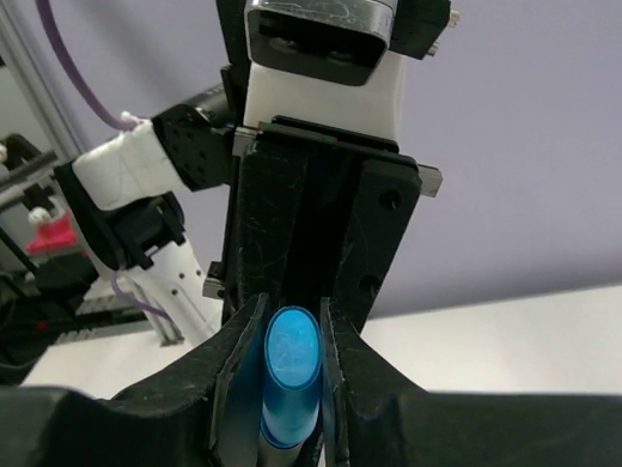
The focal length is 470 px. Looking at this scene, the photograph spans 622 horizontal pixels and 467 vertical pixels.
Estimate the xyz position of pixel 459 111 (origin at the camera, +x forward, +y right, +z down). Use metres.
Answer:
(0.684, 0.216, -0.176)

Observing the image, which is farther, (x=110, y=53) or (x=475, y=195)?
(x=475, y=195)

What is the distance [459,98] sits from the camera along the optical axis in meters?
0.67

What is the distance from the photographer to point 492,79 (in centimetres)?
65.8

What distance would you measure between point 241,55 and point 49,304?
2956 millimetres

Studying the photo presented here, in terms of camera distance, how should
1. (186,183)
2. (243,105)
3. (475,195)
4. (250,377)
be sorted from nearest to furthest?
(250,377), (243,105), (186,183), (475,195)

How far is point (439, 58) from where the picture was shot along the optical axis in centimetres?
64.7

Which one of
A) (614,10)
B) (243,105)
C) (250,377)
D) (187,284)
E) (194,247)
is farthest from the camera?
(194,247)

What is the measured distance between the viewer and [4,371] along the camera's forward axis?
231.0 centimetres

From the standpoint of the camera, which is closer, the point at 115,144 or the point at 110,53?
the point at 115,144

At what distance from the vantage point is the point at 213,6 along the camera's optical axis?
2.006ft

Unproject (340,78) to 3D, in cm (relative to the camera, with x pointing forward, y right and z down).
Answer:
(16.4, 1.0, -5.4)

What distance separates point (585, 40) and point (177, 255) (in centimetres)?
59.5

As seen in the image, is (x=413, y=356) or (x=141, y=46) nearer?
(x=141, y=46)

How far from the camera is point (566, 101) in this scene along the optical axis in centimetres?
66.7

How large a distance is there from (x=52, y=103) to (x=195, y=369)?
27.64 inches

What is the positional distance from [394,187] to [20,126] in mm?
2383

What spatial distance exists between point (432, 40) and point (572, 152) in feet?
2.17

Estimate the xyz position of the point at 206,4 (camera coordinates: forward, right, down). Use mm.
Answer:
(612, -135, -296)

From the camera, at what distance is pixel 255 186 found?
166 mm

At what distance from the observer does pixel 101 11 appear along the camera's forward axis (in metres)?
0.62

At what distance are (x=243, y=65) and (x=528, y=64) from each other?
541 mm

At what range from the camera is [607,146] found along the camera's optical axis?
696mm
